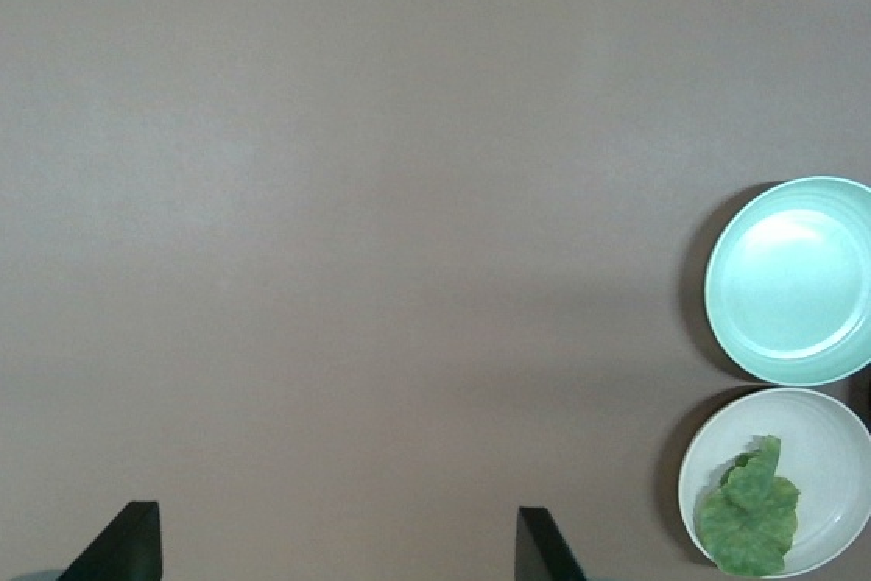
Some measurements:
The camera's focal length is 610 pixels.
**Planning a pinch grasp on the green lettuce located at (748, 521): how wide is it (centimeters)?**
8.8 cm

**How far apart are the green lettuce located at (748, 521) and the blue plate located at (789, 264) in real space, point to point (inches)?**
10.1 in

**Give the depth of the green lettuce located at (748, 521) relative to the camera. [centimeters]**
59.6 cm

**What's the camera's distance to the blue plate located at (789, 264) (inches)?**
22.6 in

